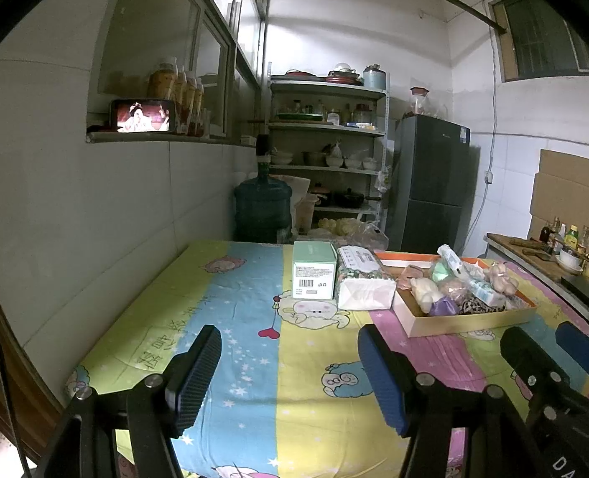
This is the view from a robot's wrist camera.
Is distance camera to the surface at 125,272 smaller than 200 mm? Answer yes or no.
No
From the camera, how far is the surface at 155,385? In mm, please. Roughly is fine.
65 mm
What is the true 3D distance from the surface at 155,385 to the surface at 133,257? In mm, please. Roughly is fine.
385 mm
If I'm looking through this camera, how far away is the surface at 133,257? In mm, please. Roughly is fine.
375 mm
